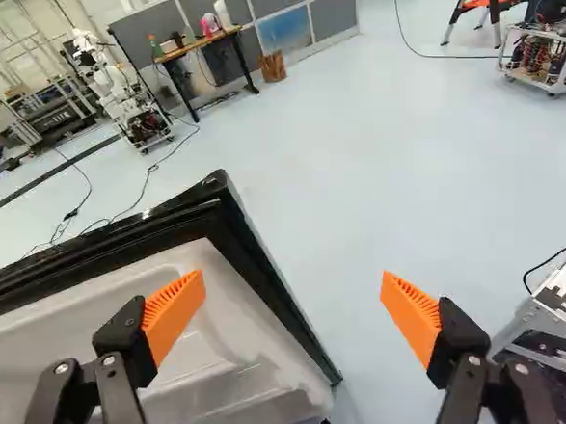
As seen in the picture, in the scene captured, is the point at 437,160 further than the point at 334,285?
Yes

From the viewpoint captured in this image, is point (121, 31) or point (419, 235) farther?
point (121, 31)

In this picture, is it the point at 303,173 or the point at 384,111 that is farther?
the point at 384,111

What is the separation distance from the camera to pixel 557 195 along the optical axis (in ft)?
3.067

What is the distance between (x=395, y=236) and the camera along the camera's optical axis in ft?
3.384

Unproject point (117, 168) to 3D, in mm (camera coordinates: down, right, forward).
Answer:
(-484, -1846, 2663)

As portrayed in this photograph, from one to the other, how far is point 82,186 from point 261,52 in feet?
9.374

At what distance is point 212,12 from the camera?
2.937 m

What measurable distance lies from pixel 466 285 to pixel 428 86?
6.184 feet

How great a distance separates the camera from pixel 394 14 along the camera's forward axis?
411.7 centimetres

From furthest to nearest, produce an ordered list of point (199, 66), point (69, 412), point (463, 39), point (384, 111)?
point (199, 66), point (463, 39), point (384, 111), point (69, 412)

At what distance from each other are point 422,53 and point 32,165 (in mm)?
5873

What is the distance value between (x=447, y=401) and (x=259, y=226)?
1271mm

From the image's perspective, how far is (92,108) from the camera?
440.1 centimetres

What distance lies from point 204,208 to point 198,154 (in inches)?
91.14

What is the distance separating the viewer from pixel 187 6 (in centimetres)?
283.4

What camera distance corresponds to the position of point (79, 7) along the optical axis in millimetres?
5120

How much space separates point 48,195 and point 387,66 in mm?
4075

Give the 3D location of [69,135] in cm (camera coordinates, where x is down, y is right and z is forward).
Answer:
(-142.9, -398.5, 448.2)

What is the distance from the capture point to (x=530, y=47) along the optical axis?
1376mm

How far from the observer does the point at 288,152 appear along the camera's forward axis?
185.1cm

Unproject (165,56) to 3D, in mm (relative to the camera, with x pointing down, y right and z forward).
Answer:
(-1754, -1324, 2731)

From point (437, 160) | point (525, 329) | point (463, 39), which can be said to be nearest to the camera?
point (525, 329)
